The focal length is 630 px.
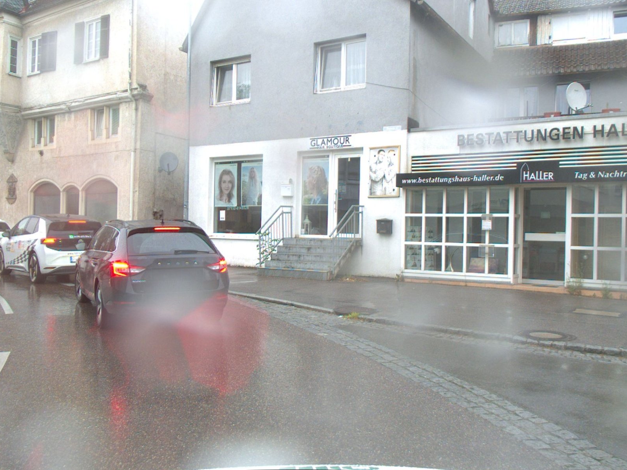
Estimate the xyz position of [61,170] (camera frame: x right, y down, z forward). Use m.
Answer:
(-9.91, -2.42, 24.60)

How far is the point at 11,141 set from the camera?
85.8 feet

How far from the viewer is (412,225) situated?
53.0 feet

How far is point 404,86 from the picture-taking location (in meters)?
16.3

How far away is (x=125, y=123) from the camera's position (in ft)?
73.2

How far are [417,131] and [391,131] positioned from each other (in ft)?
2.17

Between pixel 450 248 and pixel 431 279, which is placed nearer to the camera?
pixel 431 279

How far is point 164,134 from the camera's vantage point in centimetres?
2294

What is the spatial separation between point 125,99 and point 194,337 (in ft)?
52.0

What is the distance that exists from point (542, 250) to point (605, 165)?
606 centimetres

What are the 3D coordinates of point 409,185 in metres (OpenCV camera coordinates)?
(2.39, -1.17, 15.81)

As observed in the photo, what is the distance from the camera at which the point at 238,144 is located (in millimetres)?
19249

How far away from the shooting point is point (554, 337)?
28.6 feet

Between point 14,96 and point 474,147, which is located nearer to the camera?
point 474,147

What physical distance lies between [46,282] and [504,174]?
35.1 feet

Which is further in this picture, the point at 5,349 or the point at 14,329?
the point at 14,329

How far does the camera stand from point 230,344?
8.54 meters

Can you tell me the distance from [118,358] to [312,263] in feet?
28.1

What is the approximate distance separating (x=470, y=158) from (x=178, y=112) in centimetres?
1234

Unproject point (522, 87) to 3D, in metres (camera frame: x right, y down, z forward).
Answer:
(7.99, -5.39, 24.38)

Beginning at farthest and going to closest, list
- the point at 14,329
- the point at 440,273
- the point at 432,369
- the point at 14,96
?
the point at 14,96
the point at 440,273
the point at 14,329
the point at 432,369

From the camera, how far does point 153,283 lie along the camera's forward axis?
27.0ft

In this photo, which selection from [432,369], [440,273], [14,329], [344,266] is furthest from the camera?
[344,266]
